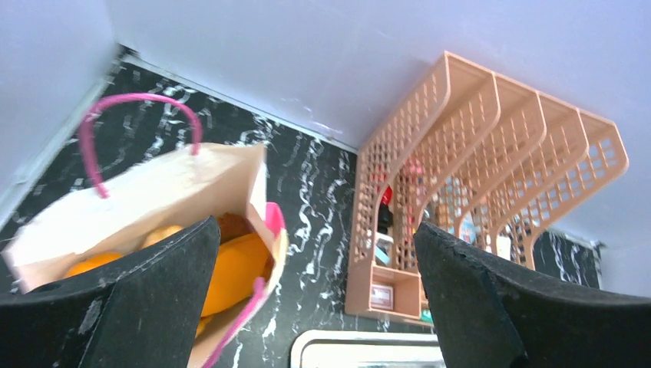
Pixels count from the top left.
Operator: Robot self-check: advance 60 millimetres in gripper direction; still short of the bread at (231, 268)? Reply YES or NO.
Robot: YES
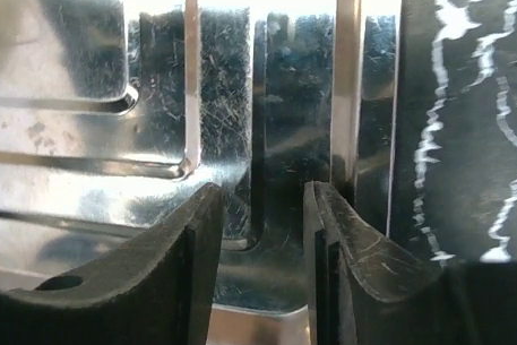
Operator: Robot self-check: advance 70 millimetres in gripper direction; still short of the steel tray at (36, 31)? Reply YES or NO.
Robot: NO
